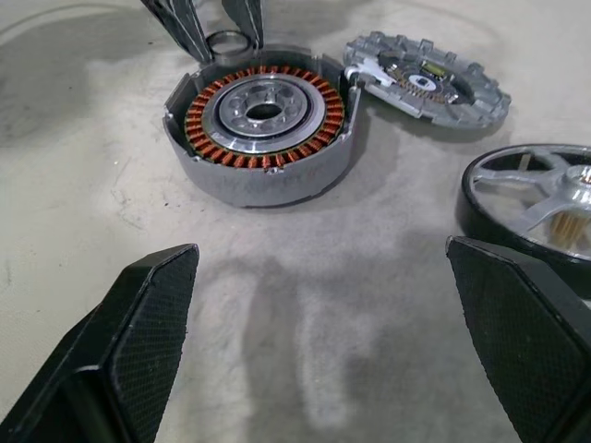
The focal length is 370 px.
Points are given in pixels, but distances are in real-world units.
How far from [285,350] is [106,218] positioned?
0.108m

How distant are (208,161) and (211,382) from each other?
0.091 metres

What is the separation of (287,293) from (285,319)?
1.1 centimetres

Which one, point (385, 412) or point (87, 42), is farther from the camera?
point (87, 42)

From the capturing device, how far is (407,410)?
0.121m

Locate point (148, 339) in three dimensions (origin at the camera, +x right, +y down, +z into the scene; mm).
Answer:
(-27, 22, 68)

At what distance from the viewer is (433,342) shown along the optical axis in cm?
13.3

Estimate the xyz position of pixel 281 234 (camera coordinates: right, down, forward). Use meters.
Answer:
(-0.005, 0.006, 0.164)

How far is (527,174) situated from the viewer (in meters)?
0.145

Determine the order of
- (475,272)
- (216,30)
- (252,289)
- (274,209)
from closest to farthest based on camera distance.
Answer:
(475,272) < (252,289) < (274,209) < (216,30)

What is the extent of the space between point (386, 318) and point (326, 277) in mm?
29

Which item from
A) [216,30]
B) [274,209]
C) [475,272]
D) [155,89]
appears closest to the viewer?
[475,272]

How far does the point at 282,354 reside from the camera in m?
0.134

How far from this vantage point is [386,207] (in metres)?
0.170

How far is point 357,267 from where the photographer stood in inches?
6.01

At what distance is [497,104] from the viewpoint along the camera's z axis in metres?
0.188

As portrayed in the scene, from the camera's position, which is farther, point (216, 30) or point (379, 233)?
point (216, 30)

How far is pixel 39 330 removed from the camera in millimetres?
144

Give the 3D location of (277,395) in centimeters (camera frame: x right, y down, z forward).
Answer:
(-0.5, 6.1, 12.7)

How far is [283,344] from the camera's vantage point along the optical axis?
5.37 inches

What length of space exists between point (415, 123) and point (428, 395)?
0.139m

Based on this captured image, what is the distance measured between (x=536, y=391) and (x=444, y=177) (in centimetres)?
12.8
